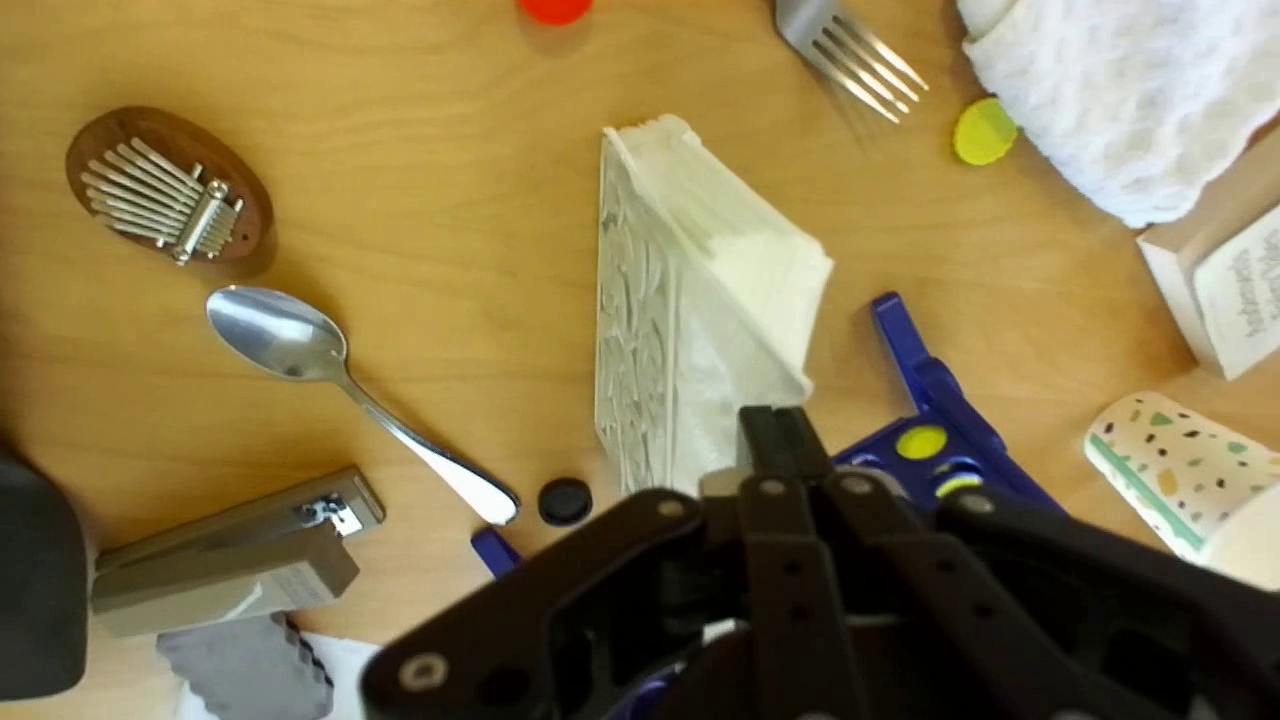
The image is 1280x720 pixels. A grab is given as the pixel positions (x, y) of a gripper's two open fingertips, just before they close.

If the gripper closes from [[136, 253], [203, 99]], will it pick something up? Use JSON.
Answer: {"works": true}

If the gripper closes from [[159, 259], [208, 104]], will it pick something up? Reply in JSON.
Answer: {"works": true}

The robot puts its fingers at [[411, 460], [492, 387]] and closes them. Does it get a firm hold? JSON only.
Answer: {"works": false, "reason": "slips"}

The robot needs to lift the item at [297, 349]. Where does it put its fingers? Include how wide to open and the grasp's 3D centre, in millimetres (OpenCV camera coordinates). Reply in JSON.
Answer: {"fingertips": [[238, 390], [376, 293]], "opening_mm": 83, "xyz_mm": [-158, -10, 344]}

